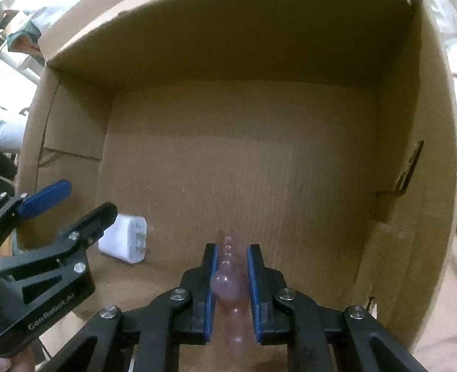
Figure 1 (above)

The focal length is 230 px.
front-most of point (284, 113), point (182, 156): point (284, 113)
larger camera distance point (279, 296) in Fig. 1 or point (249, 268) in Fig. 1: point (249, 268) in Fig. 1
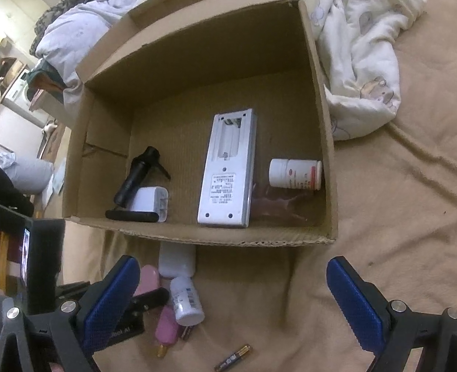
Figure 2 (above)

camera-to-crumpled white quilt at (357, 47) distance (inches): 8.6
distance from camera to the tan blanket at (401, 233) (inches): 6.1
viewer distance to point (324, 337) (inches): 5.8
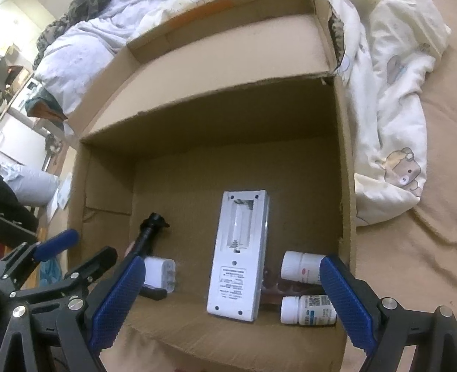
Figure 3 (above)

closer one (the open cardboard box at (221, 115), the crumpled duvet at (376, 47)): open cardboard box
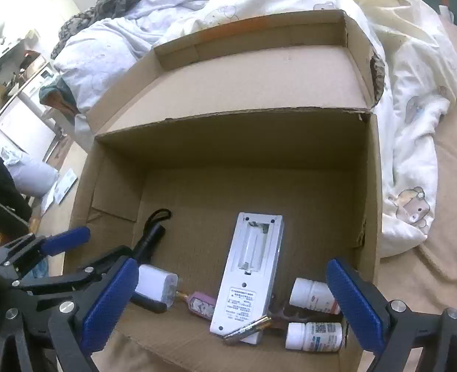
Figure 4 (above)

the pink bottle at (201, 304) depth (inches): 8.4
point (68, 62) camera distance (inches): 15.1
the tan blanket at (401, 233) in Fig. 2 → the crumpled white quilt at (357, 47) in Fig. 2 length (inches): 9.0
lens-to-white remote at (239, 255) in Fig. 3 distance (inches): 7.7
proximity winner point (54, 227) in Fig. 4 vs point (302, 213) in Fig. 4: point (302, 213) in Fig. 4
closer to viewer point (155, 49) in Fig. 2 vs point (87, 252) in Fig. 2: point (155, 49) in Fig. 2
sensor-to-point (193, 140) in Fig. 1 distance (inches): 7.4
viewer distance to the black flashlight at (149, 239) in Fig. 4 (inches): 10.0
